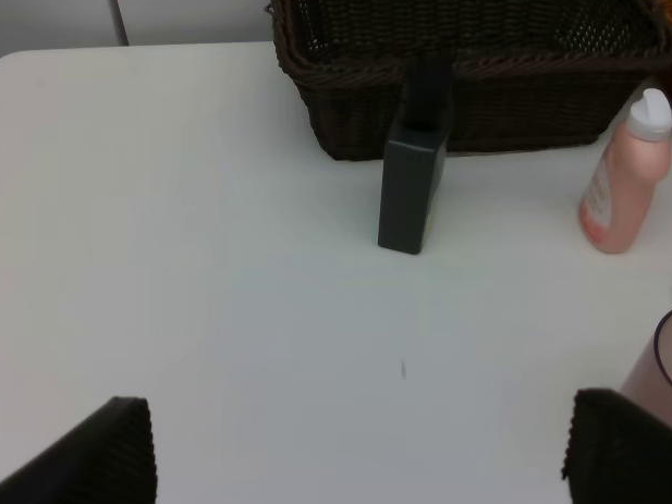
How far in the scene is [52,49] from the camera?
0.64 meters

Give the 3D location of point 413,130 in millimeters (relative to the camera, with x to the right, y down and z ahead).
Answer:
(48, -76, 412)

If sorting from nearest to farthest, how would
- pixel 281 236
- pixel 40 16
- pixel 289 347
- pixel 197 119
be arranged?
1. pixel 289 347
2. pixel 281 236
3. pixel 197 119
4. pixel 40 16

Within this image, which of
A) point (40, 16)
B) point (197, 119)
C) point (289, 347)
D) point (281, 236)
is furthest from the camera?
point (40, 16)

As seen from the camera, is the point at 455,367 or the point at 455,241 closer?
the point at 455,367

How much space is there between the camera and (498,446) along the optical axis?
0.39 metres

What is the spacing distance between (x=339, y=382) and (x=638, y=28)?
370mm

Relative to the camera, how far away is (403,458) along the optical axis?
38.6cm

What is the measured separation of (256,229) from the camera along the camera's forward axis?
49.9 centimetres

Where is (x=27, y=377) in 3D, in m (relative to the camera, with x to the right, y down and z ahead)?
(-0.192, 0.078, 0.417)

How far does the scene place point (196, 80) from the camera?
61.6 cm

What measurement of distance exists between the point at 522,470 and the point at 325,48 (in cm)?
41.4

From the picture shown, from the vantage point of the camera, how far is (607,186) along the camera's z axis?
0.46 meters

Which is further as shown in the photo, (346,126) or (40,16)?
(40,16)

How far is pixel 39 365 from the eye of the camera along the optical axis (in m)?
0.42

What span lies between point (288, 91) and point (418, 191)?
22.8 centimetres

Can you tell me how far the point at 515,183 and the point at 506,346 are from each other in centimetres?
15.7

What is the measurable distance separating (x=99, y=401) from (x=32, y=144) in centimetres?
25.8

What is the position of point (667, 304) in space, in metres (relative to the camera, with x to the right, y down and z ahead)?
(0.228, 0.036, 0.461)

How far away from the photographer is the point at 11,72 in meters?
0.62

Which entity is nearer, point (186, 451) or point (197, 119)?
point (186, 451)

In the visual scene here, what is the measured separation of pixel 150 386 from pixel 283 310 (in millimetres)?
98

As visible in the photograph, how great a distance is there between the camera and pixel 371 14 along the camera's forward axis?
2.024ft
